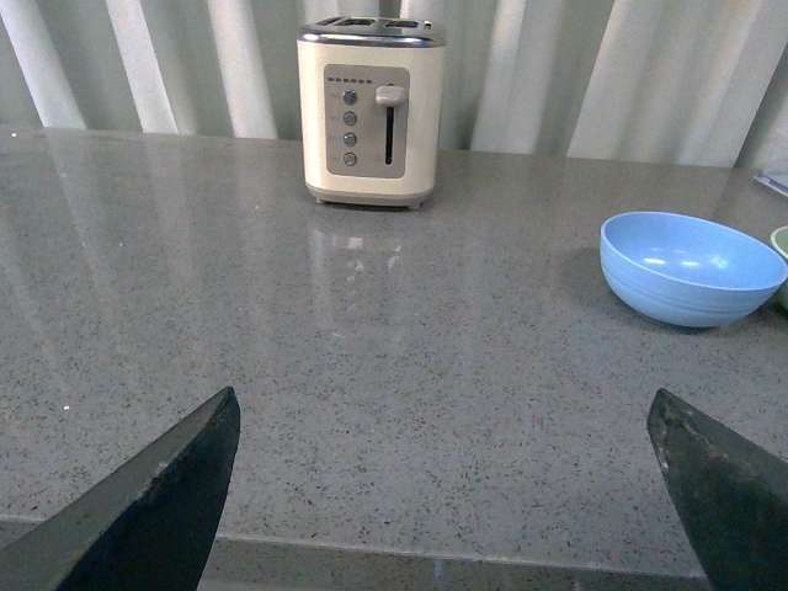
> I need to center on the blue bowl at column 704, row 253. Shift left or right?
right
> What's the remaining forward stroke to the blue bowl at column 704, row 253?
approximately 31.6 cm
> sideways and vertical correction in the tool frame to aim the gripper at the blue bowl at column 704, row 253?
right by 26.6 cm; down by 10.7 cm
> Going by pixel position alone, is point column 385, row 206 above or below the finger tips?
above
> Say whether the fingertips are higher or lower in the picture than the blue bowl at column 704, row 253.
lower
